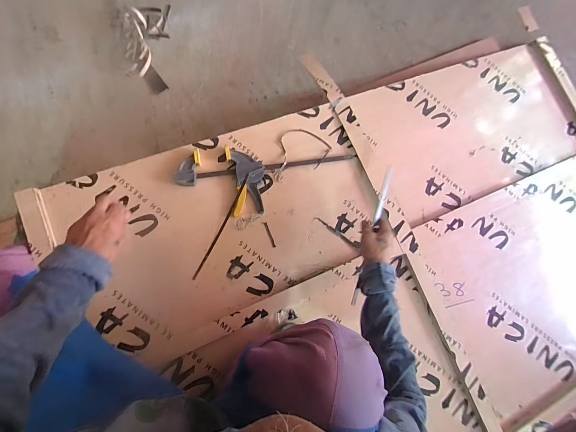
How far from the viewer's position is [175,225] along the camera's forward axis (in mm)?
663

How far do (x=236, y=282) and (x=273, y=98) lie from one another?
24.95 inches

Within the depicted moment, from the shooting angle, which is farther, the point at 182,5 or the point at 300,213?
the point at 182,5

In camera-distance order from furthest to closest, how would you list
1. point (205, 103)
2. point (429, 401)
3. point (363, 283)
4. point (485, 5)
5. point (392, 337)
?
1. point (485, 5)
2. point (205, 103)
3. point (429, 401)
4. point (363, 283)
5. point (392, 337)

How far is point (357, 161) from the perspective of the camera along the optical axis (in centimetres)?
75.5

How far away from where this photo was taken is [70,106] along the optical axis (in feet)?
2.993

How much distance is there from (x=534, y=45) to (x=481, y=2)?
10.00 inches

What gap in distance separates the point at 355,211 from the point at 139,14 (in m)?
0.934

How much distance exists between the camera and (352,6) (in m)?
0.977

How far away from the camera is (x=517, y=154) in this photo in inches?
33.95

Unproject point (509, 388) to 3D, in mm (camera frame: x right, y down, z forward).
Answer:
(577, 449, 711)

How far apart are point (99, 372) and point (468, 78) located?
1.233 meters

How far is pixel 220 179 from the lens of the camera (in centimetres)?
69.0

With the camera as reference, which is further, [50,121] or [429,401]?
[50,121]

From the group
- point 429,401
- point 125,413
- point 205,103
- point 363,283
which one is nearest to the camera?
point 125,413

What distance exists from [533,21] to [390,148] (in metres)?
0.832

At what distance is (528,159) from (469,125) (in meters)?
0.214

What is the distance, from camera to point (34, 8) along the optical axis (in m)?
0.924

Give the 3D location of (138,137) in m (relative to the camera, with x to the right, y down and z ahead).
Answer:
(-0.494, -0.258, 0.900)

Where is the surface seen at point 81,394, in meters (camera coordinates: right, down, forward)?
(-0.301, 0.260, 0.398)

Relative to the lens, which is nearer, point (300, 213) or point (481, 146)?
point (300, 213)

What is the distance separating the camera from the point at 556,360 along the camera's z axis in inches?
28.07

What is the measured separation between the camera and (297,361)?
0.262 m
